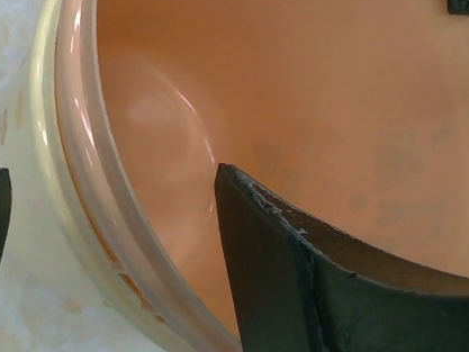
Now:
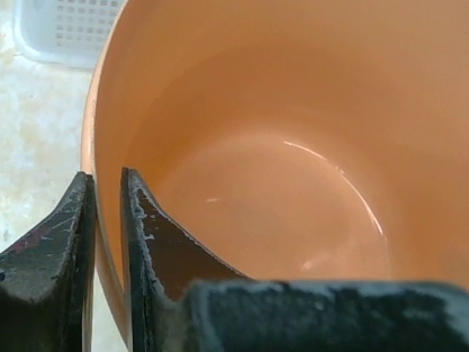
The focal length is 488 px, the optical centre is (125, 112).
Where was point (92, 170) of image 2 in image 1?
moved
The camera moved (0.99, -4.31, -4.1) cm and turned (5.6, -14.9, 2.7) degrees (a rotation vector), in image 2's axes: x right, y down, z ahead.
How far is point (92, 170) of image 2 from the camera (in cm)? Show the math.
Same point in image 1: it moved, so can't triangulate
Depth: about 13.9 cm
